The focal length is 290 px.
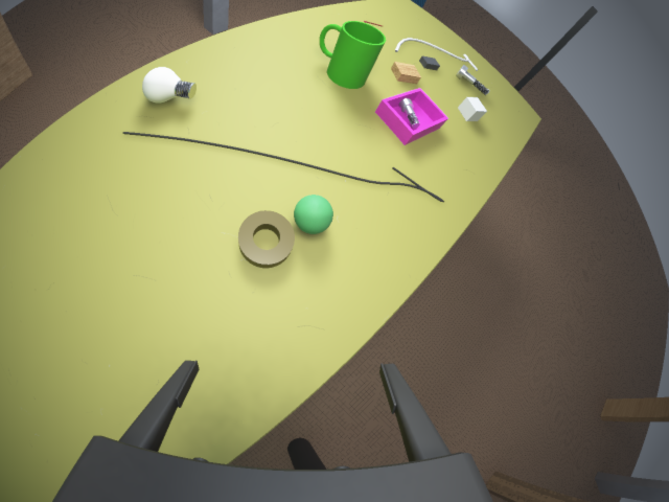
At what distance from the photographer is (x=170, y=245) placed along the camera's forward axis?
315 mm

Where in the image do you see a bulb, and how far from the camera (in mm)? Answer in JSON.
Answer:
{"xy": [166, 86], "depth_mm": 327}

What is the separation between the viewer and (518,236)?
4.970 feet

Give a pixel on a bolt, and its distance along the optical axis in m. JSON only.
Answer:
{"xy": [409, 113], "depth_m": 0.462}

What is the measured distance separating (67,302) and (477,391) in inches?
58.28

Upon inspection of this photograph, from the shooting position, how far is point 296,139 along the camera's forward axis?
40.5 centimetres

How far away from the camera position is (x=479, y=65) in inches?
25.99

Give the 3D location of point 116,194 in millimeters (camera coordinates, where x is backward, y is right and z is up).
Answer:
(-309, -287, 76)

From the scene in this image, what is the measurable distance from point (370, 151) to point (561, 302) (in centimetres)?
185.1

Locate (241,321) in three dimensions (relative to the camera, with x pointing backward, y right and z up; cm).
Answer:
(-31.6, -10.4, -8.0)

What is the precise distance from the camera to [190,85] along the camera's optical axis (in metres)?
0.342

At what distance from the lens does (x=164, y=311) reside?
29.2 centimetres

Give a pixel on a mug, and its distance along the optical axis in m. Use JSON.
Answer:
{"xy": [352, 52], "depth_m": 0.393}

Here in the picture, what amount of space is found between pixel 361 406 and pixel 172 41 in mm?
2162

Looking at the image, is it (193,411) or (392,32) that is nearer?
(193,411)

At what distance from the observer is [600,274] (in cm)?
177.9

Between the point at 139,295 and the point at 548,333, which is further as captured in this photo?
the point at 548,333

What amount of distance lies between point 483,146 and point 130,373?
0.700m

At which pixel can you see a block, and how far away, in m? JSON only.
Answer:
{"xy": [406, 72], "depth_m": 0.501}

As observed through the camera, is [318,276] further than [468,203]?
No

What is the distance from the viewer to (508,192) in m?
1.597

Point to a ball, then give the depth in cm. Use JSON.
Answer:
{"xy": [313, 214], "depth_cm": 32.8}
